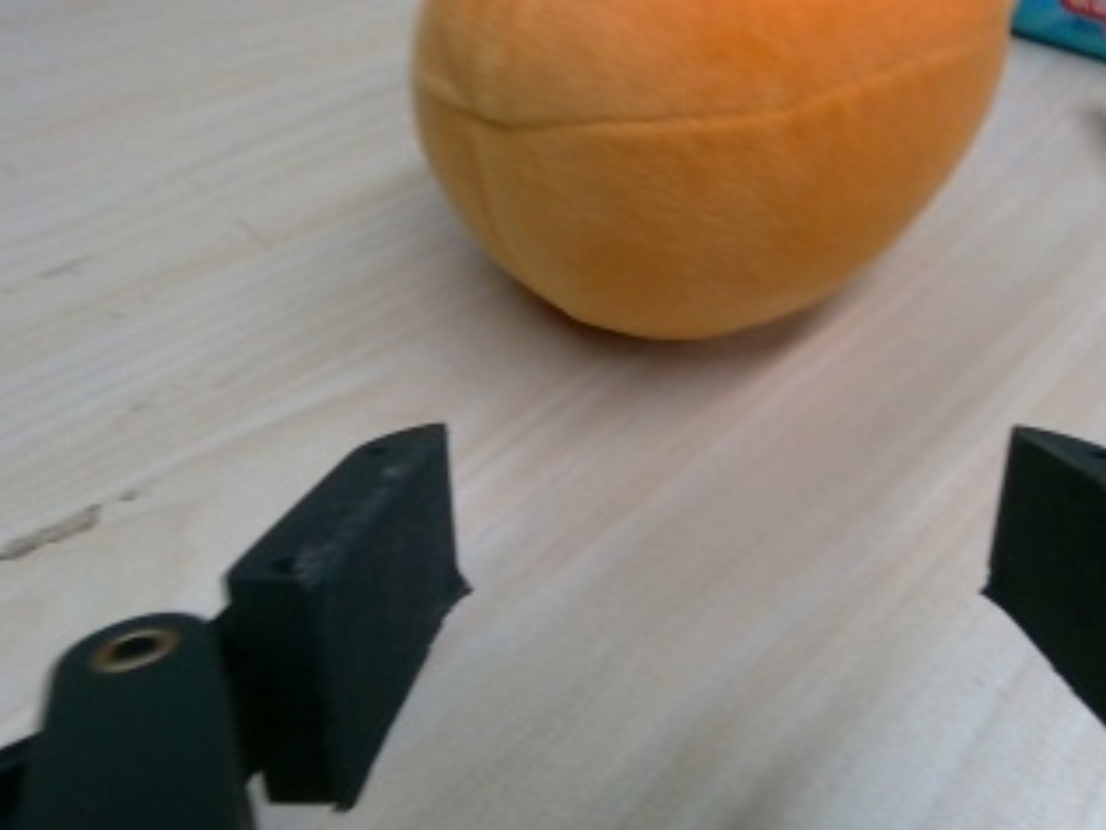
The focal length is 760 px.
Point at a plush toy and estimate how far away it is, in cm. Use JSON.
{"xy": [705, 148], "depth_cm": 13.2}
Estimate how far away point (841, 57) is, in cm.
13.3
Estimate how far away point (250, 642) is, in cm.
6.5
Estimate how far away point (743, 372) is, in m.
0.20
